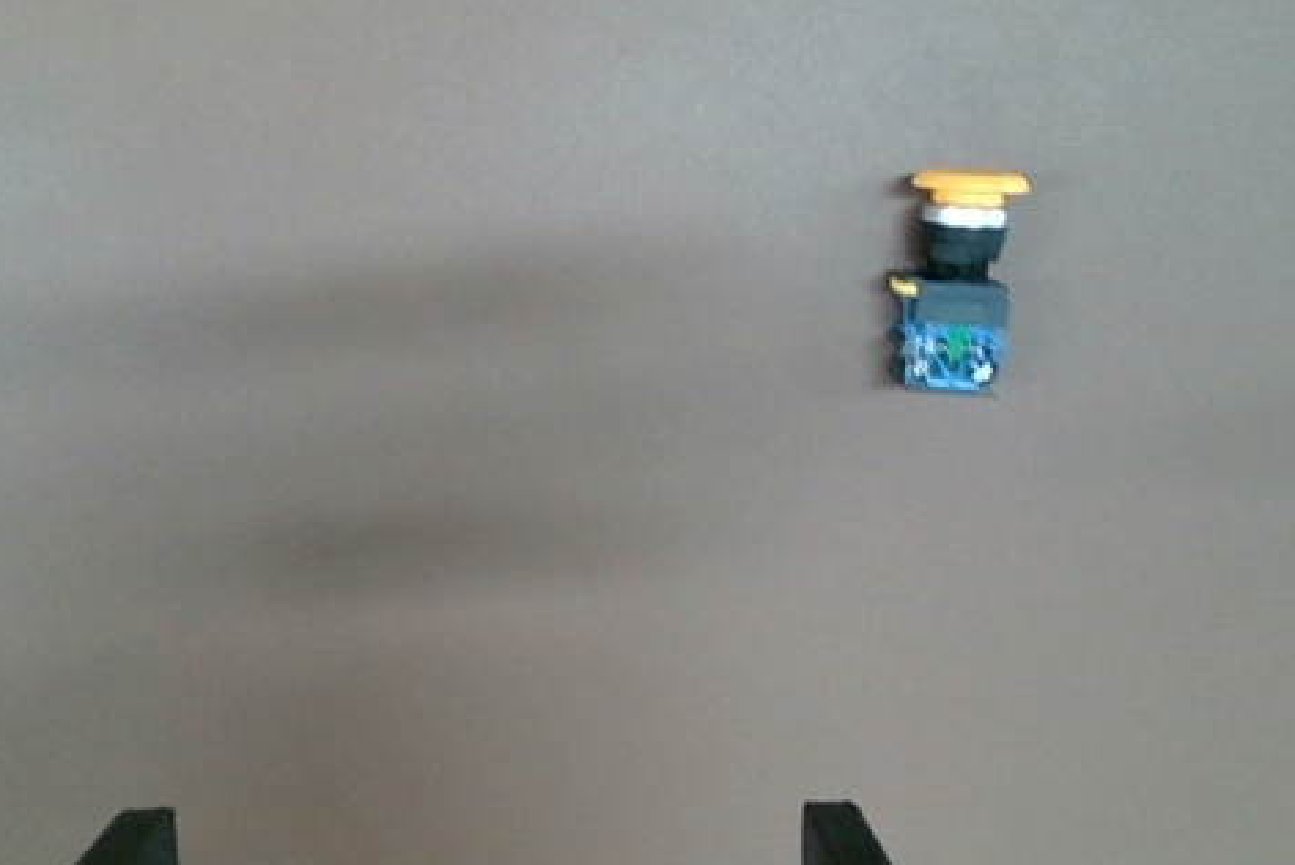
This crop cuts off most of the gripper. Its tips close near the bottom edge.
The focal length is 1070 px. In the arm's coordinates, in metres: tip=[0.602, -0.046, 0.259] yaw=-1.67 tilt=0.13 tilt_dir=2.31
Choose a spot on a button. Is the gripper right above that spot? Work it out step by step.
Button: at (958, 292)
Going straight down, the gripper lands at: (586, 448)
Gap right in the picture ~ 0.132 m
Gap up in the picture ~ 0.063 m
Picture right, in the arm's axes = (cos(yaw), sin(yaw)) = (cos(-1.67), sin(-1.67)) = (-0.099, -0.995)
Picture up, in the arm's axes = (-sin(yaw), cos(yaw)) = (0.995, -0.099)
Move = gap right * picture right + gap up * picture up = 0.132 * (-0.099, -0.995) + 0.063 * (0.995, -0.099) = (0.050, -0.138) m
New position = tip + move = (0.602, -0.046) + (0.050, -0.138) = (0.652, -0.184) m
Distance to move = sqrt(0.050**2 + (-0.138)**2) = 0.147 m
Lined up (within 0.02 m)? 0.147 >= 0.02, so no
